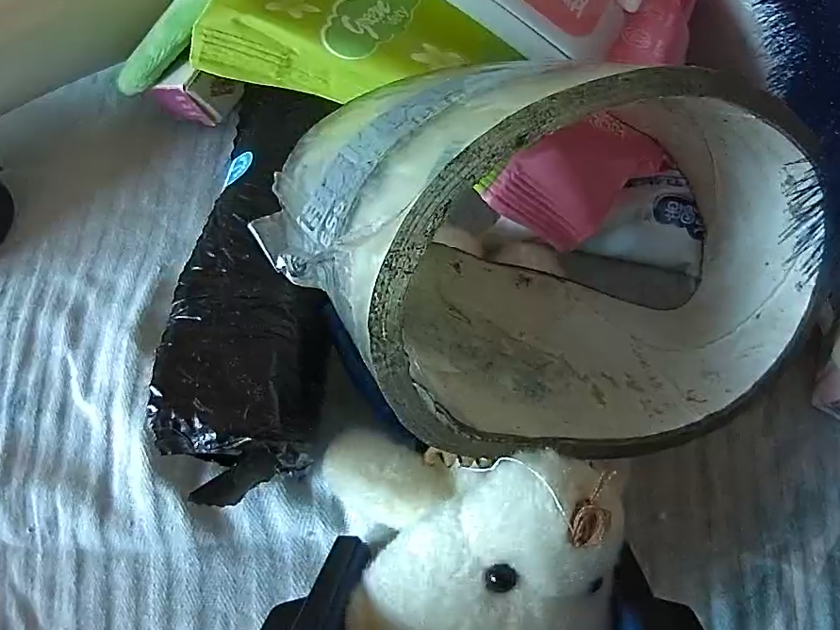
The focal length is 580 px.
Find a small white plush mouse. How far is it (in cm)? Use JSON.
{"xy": [482, 614], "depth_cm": 9.5}
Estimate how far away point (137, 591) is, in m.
0.11
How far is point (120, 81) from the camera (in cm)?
12.9
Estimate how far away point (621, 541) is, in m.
0.10
